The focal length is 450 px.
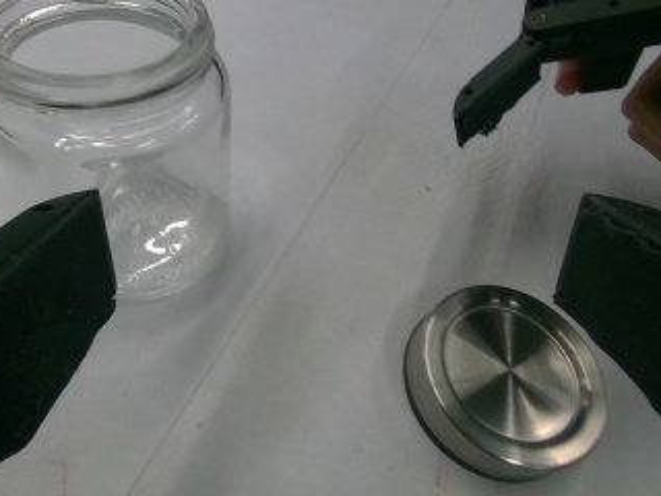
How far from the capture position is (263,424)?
162mm

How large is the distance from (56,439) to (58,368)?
0.337 feet

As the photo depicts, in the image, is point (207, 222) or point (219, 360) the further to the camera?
point (207, 222)

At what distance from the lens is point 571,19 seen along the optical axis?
16.5 centimetres

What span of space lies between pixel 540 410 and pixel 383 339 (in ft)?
0.20

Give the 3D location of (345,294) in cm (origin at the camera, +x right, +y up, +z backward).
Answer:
(0.7, -2.1, -20.0)

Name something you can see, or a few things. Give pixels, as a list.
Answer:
- jar (98,133)

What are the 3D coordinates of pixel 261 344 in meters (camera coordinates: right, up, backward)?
(-0.028, -0.039, -0.180)

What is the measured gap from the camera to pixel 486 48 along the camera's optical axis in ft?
1.15

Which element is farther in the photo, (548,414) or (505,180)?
(505,180)

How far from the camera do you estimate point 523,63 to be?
0.17 meters

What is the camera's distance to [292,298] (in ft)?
0.64

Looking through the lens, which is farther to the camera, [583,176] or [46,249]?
[583,176]

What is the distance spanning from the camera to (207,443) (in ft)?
0.51

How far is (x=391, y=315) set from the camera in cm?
19.8

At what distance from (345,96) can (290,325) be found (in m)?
0.16

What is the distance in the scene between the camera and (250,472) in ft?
0.50

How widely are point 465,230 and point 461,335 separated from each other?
7.6 centimetres
